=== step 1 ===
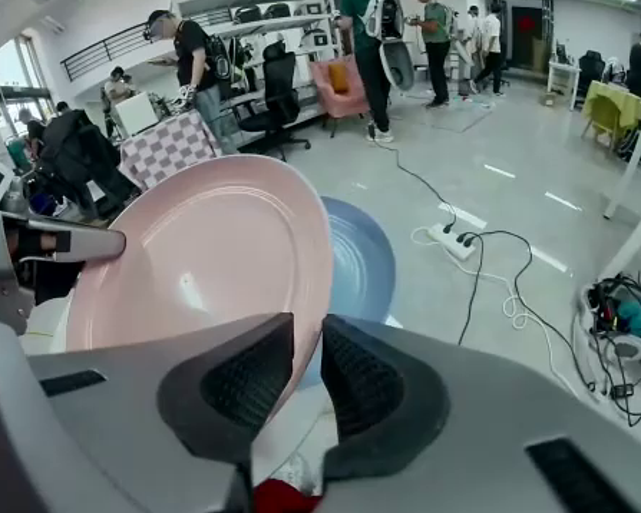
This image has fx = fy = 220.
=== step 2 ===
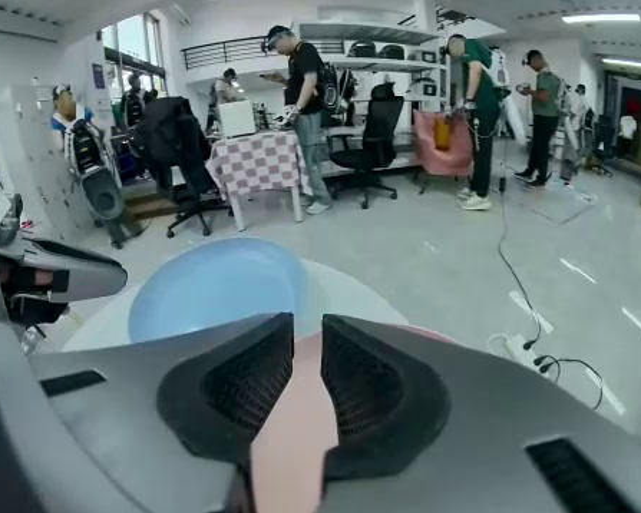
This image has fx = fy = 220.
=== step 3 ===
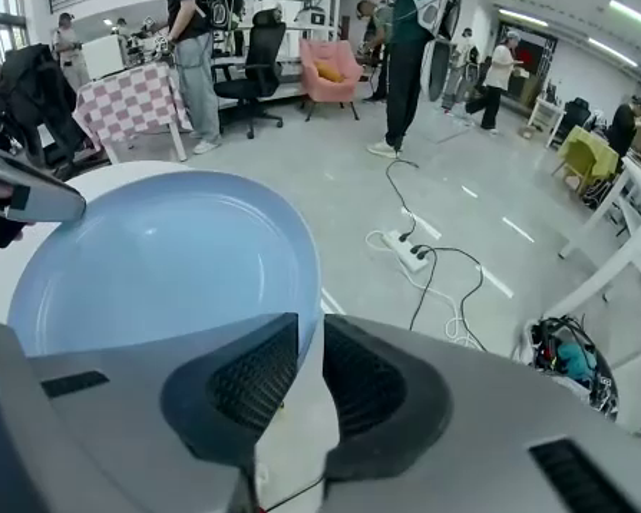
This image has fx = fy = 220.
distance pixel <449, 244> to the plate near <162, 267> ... 1.27 m
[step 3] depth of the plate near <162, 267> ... 0.15 m
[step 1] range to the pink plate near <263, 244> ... 0.15 m
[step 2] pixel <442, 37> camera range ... 1.69 m
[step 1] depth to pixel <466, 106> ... 2.28 m
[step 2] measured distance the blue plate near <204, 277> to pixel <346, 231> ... 1.39 m
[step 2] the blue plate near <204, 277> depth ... 0.33 m
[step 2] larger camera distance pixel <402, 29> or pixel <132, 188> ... Pixel <132, 188>
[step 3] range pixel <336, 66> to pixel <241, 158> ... 1.64 m
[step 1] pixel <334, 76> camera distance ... 2.02 m
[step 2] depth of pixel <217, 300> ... 0.31 m
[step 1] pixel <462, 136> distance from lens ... 1.72 m
